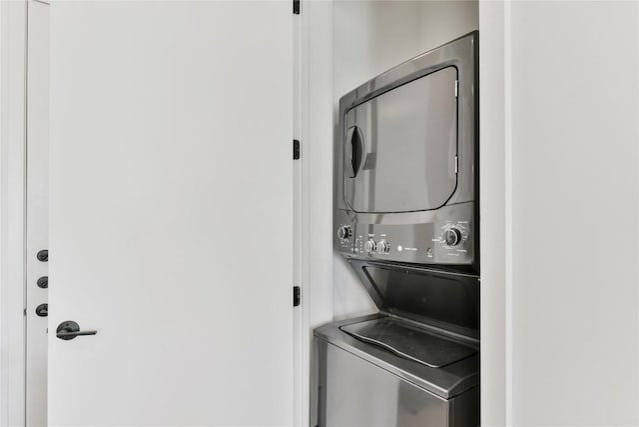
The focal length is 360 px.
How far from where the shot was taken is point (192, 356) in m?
1.32

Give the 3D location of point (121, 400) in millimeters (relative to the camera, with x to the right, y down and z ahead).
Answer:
(-685, 645, 1240)

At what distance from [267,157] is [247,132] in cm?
12

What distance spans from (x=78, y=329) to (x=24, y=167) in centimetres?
75

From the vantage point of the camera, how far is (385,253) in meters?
1.23

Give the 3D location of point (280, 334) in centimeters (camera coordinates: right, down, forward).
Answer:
(-16, 49, 146)

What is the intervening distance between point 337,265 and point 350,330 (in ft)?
1.03

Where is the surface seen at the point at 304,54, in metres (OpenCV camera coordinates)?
(-0.07, -0.68, 1.53)

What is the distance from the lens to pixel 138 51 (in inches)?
49.8

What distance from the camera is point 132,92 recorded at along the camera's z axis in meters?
1.26

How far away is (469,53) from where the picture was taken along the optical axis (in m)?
0.98

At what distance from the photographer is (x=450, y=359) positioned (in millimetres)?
1090

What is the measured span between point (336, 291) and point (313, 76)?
3.12 ft

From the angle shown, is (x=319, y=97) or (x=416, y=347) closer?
(x=416, y=347)

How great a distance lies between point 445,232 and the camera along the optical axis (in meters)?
1.03

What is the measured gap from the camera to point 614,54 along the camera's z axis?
0.58 meters

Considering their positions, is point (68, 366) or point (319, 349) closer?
point (68, 366)

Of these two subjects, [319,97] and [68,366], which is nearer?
[68,366]

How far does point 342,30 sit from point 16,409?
2.13 m

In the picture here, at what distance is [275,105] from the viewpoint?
146 centimetres

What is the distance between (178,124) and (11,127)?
2.39 ft
